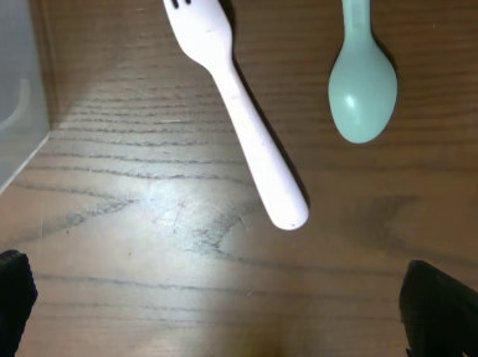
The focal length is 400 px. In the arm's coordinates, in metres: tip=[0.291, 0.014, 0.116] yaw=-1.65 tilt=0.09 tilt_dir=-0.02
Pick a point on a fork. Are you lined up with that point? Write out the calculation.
Fork: at (196, 15)
Where the gripper would land: (214, 128)
Error right in the picture ≈ -0.009 m
Error up in the picture ≈ 0.058 m
Picture right, in the arm's axes = (cos(yaw), sin(yaw)) = (cos(-1.65), sin(-1.65)) = (-0.079, -0.997)
Picture up, in the arm's axes = (-sin(yaw), cos(yaw)) = (0.997, -0.079)
Move = error right * picture right + error up * picture up = -0.009 * (-0.079, -0.997) + 0.058 * (0.997, -0.079) = (0.059, 0.004) m
New position = tip + move = (0.291, 0.014) + (0.059, 0.004) = (0.350, 0.018) m
Distance to move = sqrt(0.059^2 + 0.004^2) = 0.059 m
Lined up (within 0.02 m)? 0.059 >= 0.02, so no
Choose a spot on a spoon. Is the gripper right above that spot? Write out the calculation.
Spoon: at (361, 86)
Where the gripper would land: (214, 128)
Error right in the picture ≈ 0.072 m
Error up in the picture ≈ 0.026 m
Picture right, in the arm's axes = (cos(yaw), sin(yaw)) = (cos(-1.65), sin(-1.65)) = (-0.079, -0.997)
Picture up, in the arm's axes = (-sin(yaw), cos(yaw)) = (0.997, -0.079)
Move = error right * picture right + error up * picture up = 0.072 * (-0.079, -0.997) + 0.026 * (0.997, -0.079) = (0.020, -0.074) m
New position = tip + move = (0.291, 0.014) + (0.020, -0.074) = (0.311, -0.060) m
Distance to move = sqrt(0.020^2 + (-0.074)^2) = 0.077 m
Lined up (within 0.02 m)? 0.077 >= 0.02, so no
